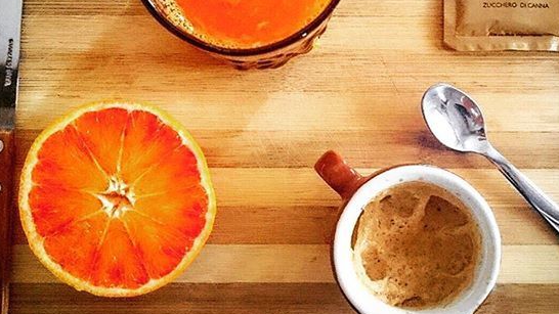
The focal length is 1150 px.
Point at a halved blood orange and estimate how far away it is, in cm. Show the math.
Position in the image: (117, 198)
Endpoints: (31, 147), (199, 250)
Span in the image = sqrt((199 - 31)^2 + (250 - 147)^2) = 197 px
Real span: about 8.2 cm
Depth = focal length * real span / span in the image = 1150 * 8.2 / 197 = 47.9 cm
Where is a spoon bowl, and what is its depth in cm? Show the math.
Position in the image: (455, 119)
Endpoints: (428, 89), (483, 152)
Span in the image = sqrt((483 - 428)^2 + (152 - 89)^2) = 84 px
Real span: about 3.7 cm
Depth = focal length * real span / span in the image = 1150 * 3.7 / 84 = 50.7 cm
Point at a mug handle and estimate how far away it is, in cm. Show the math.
Position in the image: (339, 175)
Endpoints: (320, 157), (355, 190)
Span in the image = sqrt((355 - 320)^2 + (190 - 157)^2) = 48 px
Real span: about 2.0 cm
Depth = focal length * real span / span in the image = 1150 * 2.0 / 48 = 47.9 cm
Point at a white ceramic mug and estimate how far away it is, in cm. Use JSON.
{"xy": [344, 252], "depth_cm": 47.2}
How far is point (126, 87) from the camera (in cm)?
51.2
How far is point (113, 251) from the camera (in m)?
0.484
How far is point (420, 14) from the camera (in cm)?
51.3
